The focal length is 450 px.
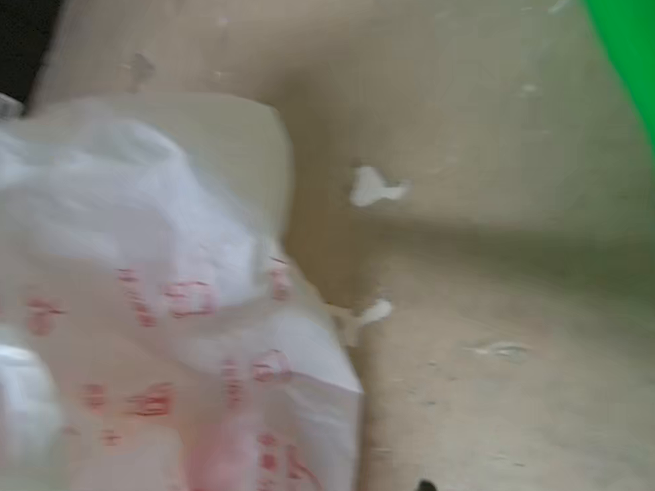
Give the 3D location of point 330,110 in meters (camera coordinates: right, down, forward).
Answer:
(0.002, -0.071, 0.260)

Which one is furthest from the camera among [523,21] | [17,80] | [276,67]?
[17,80]

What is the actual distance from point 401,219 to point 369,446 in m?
0.106

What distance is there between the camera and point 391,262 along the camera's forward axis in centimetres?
22.6

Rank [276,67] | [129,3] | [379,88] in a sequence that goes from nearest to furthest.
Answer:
1. [379,88]
2. [276,67]
3. [129,3]

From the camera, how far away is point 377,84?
9.72 inches

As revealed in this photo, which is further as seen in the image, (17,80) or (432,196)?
(17,80)

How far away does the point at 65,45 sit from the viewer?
417 millimetres

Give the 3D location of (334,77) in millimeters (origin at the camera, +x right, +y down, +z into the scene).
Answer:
(5, -89, 263)

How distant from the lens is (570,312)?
0.599ft

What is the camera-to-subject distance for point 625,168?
7.11 inches

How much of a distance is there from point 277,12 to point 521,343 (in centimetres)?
23.4

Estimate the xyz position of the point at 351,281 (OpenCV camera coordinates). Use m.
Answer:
(0.013, 0.018, 0.236)

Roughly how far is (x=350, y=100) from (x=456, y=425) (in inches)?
6.57

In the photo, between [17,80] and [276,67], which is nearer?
[276,67]

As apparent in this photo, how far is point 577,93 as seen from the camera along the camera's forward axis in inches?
7.66

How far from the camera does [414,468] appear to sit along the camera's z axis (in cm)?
20.5

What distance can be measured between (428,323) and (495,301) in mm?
32

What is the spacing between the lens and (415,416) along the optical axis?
0.208 metres

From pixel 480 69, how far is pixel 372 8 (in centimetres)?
7.5

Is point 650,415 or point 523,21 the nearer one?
point 650,415

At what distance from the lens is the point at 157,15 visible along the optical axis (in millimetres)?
356

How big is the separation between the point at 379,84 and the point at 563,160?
0.102 metres
